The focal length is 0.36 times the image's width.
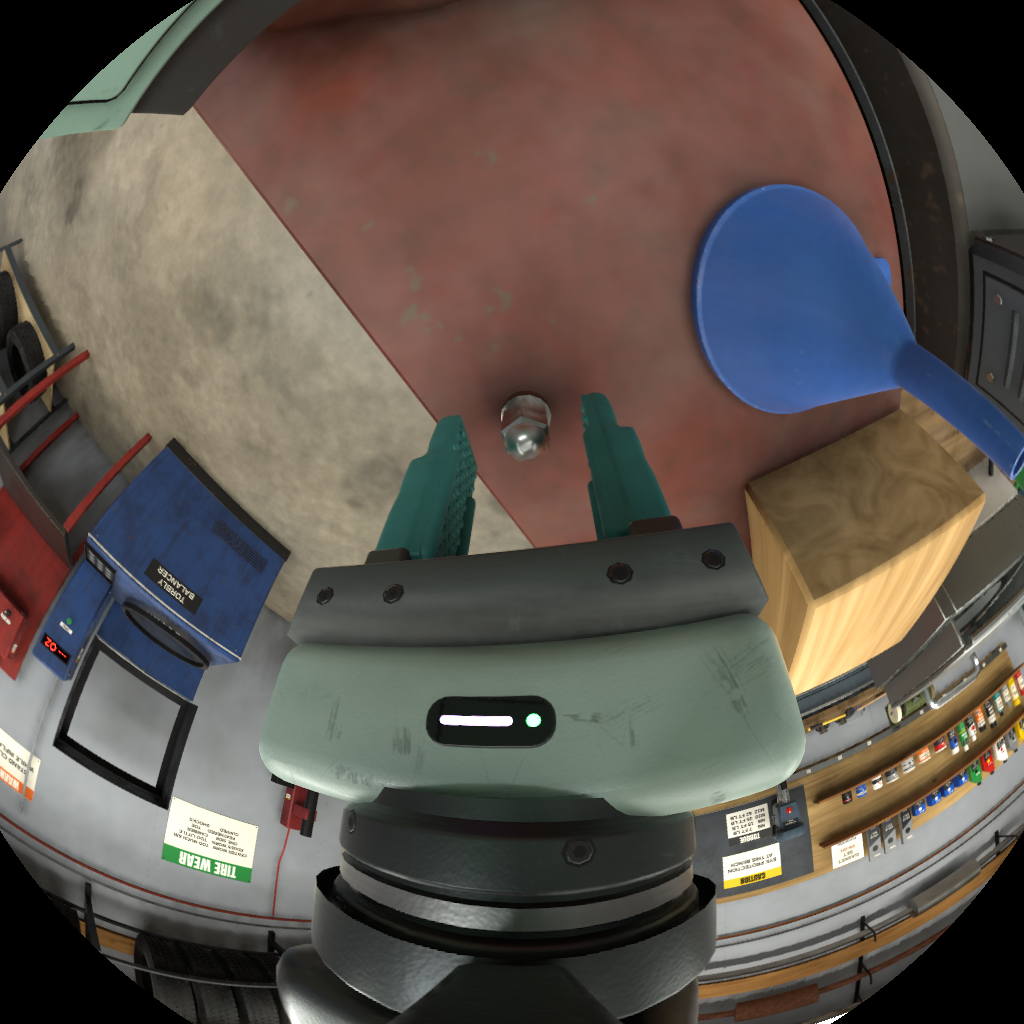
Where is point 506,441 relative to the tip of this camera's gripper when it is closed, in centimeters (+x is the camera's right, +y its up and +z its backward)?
(-0.8, -0.5, 0.5)

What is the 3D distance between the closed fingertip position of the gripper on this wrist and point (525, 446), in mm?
14

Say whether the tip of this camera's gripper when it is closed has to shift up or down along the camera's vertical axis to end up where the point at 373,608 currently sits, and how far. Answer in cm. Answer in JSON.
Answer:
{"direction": "down", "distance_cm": 5.2}

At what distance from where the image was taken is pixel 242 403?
44.50 inches

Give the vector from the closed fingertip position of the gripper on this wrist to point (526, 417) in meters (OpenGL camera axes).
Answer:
(0.000, 0.004, 0.009)

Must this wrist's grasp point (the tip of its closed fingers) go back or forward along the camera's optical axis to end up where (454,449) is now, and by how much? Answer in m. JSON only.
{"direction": "back", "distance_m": 0.020}

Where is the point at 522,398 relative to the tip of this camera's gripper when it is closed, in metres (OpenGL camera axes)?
(-0.001, 0.016, -0.003)

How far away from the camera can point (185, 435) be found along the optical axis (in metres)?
1.22

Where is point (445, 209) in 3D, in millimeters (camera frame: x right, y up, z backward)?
(-25, 116, -104)

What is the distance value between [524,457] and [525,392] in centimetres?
3.5

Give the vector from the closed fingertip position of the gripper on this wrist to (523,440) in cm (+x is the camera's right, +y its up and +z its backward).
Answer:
(-0.1, -0.6, 1.1)

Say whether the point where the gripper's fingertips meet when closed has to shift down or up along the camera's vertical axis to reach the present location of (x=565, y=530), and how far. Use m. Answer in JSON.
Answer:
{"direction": "down", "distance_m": 0.044}

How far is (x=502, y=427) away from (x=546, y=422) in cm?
1.8

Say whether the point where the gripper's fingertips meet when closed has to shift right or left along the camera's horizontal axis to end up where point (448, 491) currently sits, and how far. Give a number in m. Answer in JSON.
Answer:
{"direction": "left", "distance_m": 0.025}

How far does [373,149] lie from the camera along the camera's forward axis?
8.3cm

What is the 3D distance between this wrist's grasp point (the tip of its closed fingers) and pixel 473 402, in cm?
3.2

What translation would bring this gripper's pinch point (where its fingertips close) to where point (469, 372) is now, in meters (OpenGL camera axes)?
(-0.025, 0.029, -0.003)

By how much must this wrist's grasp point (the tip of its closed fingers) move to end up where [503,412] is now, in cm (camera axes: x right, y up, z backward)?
(-1.0, 1.1, -0.8)

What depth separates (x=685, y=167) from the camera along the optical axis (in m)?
0.08

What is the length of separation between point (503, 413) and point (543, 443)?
2.7 centimetres
